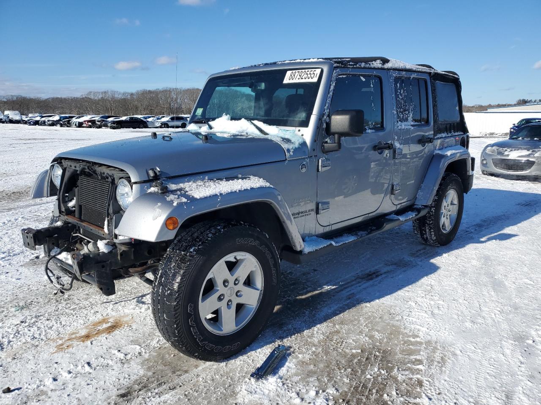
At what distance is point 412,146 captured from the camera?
4516 millimetres

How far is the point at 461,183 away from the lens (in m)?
5.50

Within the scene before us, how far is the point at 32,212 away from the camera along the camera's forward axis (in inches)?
254

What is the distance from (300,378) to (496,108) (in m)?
87.6

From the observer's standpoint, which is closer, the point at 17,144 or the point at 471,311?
the point at 471,311

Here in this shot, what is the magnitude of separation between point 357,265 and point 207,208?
2.54m

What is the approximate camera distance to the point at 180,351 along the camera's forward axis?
2.61 meters

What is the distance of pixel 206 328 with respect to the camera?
2646 mm

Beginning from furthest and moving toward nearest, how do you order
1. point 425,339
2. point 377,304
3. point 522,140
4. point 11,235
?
point 522,140 → point 11,235 → point 377,304 → point 425,339

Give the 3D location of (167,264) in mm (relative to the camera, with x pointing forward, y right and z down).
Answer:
(2547, -643, 390)

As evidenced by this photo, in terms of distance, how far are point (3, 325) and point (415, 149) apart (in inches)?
168

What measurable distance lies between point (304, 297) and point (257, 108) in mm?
1800

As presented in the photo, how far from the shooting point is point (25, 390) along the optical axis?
2.50m

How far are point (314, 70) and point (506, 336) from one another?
2633mm

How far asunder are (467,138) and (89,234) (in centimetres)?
514

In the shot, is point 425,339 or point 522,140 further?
point 522,140

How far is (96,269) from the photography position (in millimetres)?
2559

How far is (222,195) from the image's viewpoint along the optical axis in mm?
2594

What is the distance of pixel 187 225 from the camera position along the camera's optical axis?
9.41ft

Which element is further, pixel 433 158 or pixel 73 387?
pixel 433 158

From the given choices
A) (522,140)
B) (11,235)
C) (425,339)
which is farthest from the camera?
(522,140)

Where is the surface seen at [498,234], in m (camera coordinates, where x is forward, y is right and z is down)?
(5.73, 3.20, 0.45)

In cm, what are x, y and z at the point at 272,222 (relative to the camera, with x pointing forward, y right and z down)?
(331, 2, 16)
